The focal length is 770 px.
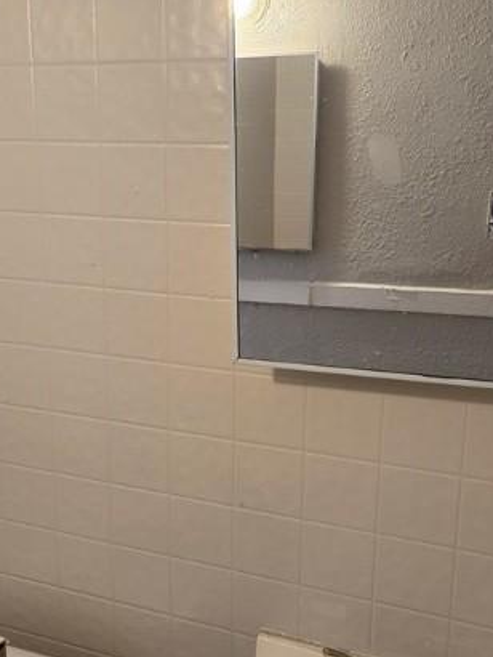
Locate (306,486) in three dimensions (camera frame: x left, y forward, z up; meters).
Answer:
(-0.09, 1.17, -0.24)

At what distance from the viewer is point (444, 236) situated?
1.00 meters

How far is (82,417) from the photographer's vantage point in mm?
1284

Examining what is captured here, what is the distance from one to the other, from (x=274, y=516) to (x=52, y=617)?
20.1 inches

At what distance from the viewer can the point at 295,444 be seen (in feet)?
3.80

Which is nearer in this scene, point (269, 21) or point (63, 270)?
point (269, 21)

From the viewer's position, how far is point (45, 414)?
1.31 meters

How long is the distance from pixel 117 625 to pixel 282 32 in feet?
3.30

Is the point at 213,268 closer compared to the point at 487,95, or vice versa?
the point at 487,95

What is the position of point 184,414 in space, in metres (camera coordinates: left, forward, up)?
(0.10, 1.21, -0.13)

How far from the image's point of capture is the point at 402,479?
1114 millimetres

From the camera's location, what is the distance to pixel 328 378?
112 cm

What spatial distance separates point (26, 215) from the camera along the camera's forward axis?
48.6 inches

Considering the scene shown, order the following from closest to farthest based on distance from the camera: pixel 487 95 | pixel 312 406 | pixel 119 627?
pixel 487 95 < pixel 312 406 < pixel 119 627

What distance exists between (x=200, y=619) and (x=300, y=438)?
38 centimetres

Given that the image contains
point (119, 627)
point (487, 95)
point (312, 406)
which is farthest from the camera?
point (119, 627)

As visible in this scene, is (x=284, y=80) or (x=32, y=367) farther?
(x=32, y=367)

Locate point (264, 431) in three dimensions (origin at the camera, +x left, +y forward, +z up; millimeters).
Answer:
(-27, 1170, -156)

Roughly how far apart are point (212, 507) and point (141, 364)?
0.25m

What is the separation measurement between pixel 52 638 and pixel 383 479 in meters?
0.72

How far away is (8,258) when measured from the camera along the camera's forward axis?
1.27 meters

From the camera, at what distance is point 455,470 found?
1084 millimetres

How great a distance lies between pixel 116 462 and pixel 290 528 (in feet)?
1.01
